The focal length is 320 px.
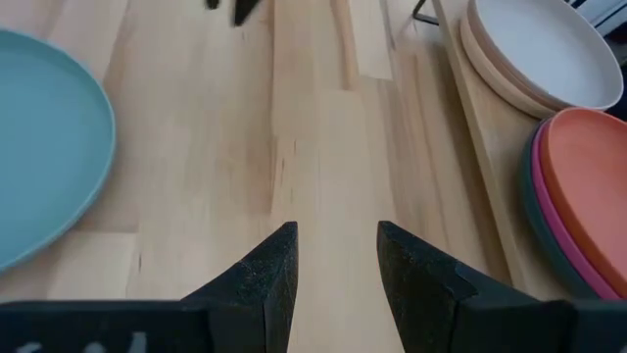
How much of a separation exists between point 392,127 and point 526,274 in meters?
0.170

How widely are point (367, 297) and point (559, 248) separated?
13.7 centimetres

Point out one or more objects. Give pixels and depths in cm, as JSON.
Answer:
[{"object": "pale pink plate", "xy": [487, 65], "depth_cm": 30.7}, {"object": "magenta plate", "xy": [546, 200], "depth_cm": 22.3}, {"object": "dark teal plate", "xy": [530, 213], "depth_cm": 23.8}]

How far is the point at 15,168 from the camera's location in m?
0.206

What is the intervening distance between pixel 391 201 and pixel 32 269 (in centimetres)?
26.0

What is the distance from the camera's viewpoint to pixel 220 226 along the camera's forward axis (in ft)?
0.761

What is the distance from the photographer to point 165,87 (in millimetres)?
266

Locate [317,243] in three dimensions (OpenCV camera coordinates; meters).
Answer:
(0.005, 0.051, 0.249)

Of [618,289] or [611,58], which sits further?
[611,58]

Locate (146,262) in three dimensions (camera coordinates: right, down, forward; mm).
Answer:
(-109, 56, 208)

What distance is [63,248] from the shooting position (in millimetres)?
197

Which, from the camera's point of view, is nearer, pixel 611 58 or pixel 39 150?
pixel 39 150

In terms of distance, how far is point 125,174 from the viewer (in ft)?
0.745

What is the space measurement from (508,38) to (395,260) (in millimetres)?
347

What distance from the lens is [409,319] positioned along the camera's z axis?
0.079 metres

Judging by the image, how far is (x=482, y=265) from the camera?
11.25 inches

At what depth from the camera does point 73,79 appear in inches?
9.40

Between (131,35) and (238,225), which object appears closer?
(238,225)
